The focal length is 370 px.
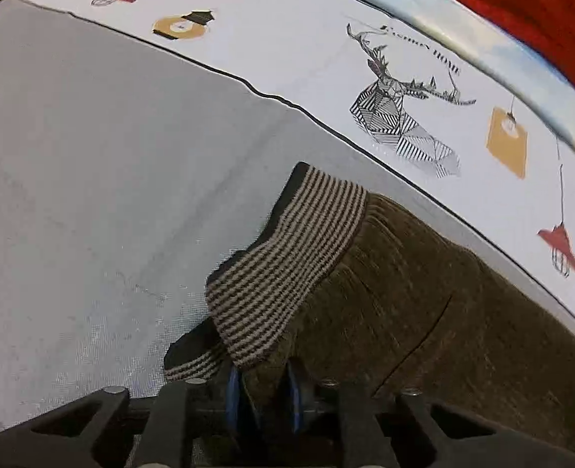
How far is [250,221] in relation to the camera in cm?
25.1

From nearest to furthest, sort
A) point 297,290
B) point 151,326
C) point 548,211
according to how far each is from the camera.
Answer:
point 297,290
point 151,326
point 548,211

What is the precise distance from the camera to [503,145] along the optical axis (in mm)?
384

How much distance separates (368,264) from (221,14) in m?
0.36

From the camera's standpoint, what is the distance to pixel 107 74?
0.30 metres

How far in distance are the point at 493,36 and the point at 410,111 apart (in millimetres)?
440

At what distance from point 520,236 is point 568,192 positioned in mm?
172

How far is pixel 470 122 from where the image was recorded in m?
0.39

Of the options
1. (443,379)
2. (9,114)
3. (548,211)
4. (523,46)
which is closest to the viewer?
(443,379)

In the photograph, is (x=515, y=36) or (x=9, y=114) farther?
(x=515, y=36)

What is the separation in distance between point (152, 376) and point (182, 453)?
0.14 m

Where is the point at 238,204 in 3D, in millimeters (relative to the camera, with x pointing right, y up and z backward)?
(-34, 20, -255)

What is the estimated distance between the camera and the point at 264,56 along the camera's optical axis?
350 millimetres

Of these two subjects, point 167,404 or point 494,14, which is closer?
point 167,404

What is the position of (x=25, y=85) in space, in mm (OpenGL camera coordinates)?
(-247, 152, -275)

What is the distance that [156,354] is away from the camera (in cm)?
19.4

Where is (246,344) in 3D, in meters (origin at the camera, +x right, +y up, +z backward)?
(-0.015, -0.039, -0.130)

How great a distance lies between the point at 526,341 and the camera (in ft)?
0.62

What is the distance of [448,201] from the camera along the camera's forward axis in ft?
1.01

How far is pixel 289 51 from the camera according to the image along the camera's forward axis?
1.197 ft

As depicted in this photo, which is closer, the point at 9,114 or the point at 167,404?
the point at 167,404

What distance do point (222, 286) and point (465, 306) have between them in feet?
0.44

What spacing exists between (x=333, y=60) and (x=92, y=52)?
252 mm
